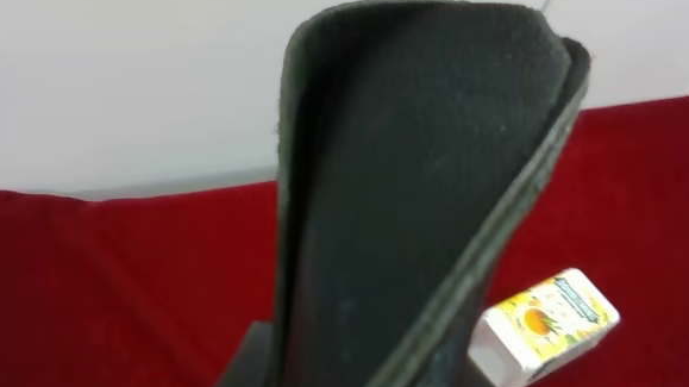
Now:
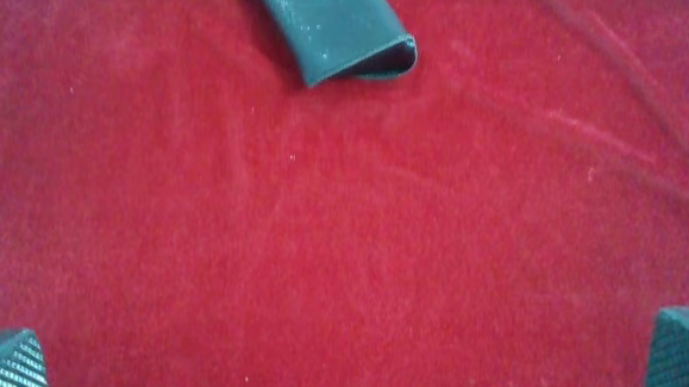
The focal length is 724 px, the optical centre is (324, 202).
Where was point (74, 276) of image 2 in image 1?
out of view
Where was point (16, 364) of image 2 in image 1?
on the gripper
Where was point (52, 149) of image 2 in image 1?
out of view
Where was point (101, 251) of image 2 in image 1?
out of view
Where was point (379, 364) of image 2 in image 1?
out of view
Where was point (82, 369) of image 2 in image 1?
out of view
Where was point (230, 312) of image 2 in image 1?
out of view
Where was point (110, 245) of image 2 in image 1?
out of view
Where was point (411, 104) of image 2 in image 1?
out of view
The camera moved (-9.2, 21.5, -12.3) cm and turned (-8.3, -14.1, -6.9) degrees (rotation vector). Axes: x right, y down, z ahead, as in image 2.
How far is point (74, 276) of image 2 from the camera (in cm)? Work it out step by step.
In image 1: out of view, so can't triangulate
Depth by eye ≈ 37.7 cm
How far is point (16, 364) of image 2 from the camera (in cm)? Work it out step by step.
In image 1: it moves with the camera, so can't triangulate
Depth by eye ≈ 10.8 cm
